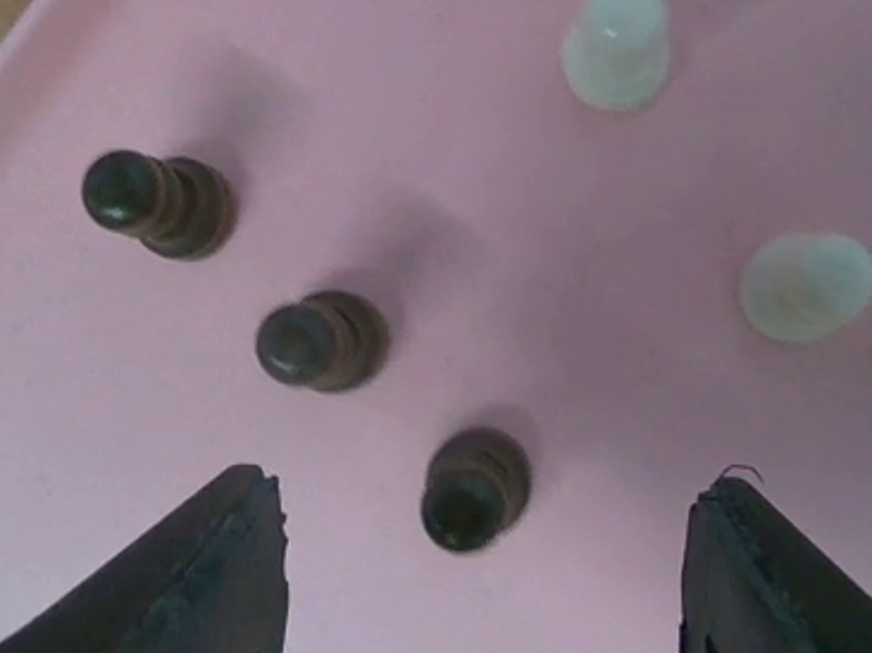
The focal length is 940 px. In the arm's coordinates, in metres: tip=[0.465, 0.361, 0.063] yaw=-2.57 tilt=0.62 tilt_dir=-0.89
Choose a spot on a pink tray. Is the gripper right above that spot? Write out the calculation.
Pink tray: pixel (1, 384)
Spot straight below the gripper: (505, 495)
Error right in the image ≈ -0.081 m
Error up in the image ≈ 0.011 m
Image right, in the arm's axes = (cos(yaw), sin(yaw)) = (cos(-2.57), sin(-2.57)) = (-0.841, -0.541)
Image up, in the arm's axes = (-sin(yaw), cos(yaw)) = (0.541, -0.841)
Move = error right × image right + error up × image up = -0.081 × (-0.841, -0.541) + 0.011 × (0.541, -0.841) = (0.074, 0.035) m
New position = tip + move = (0.465, 0.361) + (0.074, 0.035) = (0.539, 0.396) m
Distance to move = √(0.074² + 0.035²) = 0.082 m
Lined up (within 0.02 m)? 0.082 ≥ 0.02, so no
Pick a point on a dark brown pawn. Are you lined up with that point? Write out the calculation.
Dark brown pawn: pixel (325, 339)
Spot straight below the gripper: (505, 495)
Error right in the image ≈ -0.023 m
Error up in the image ≈ 0.018 m
Image right, in the arm's axes = (cos(yaw), sin(yaw)) = (cos(-2.57), sin(-2.57)) = (-0.841, -0.541)
Image up, in the arm's axes = (-sin(yaw), cos(yaw)) = (0.541, -0.841)
Move = error right × image right + error up × image up = -0.023 × (-0.841, -0.541) + 0.018 × (0.541, -0.841) = (0.029, -0.003) m
New position = tip + move = (0.465, 0.361) + (0.029, -0.003) = (0.494, 0.358) m
Distance to move = √(0.029² + (-0.003)²) = 0.029 m
Lined up (within 0.02 m)? 0.029 ≥ 0.02, so no
